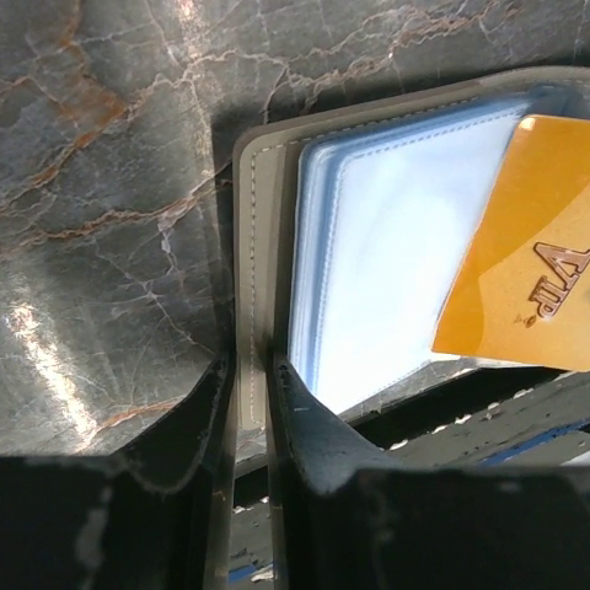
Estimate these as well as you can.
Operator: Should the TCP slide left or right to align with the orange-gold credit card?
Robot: right
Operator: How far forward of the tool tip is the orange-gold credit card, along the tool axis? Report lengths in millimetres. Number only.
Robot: 18
